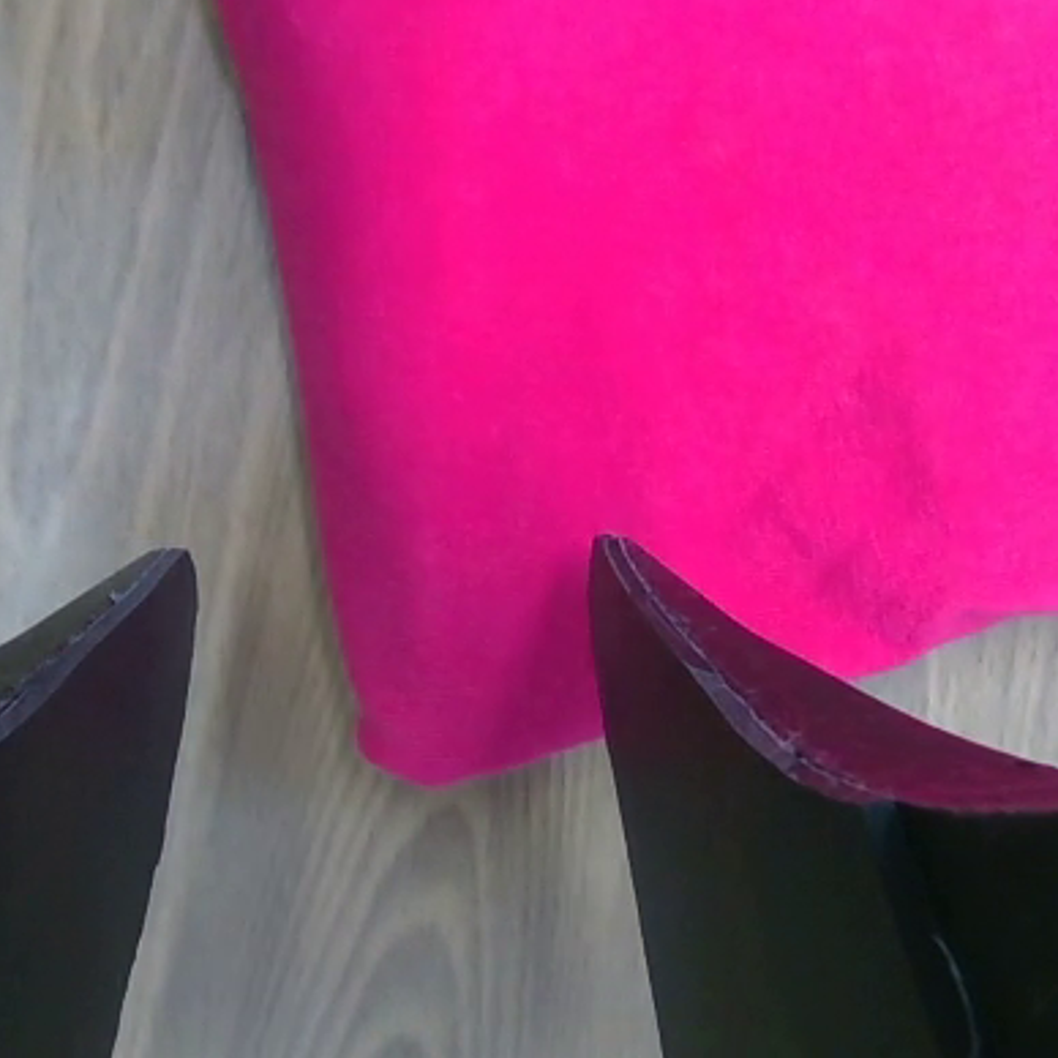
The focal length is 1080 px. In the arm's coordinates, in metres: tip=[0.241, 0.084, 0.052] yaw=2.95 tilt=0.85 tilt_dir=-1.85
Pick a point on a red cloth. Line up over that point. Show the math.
Red cloth: at (775, 154)
Spot straight below the gripper: (381, 543)
Offset right in the picture ~ 0.063 m
Offset up in the picture ~ 0.060 m
Picture right, in the arm's axes = (cos(yaw), sin(yaw)) = (cos(2.95), sin(2.95)) = (-0.982, 0.190)
Picture up, in the arm's axes = (-sin(yaw), cos(yaw)) = (-0.190, -0.982)
Move = offset right * picture right + offset up * picture up = 0.063 * (-0.982, 0.190) + 0.060 * (-0.190, -0.982) = (-0.073, -0.047) m
New position = tip + move = (0.241, 0.084) + (-0.073, -0.047) = (0.168, 0.037) m
Distance to move = sqrt((-0.073)**2 + (-0.047)**2) = 0.087 m
Already lined up (within 0.02 m)? 0.087 >= 0.02, so no
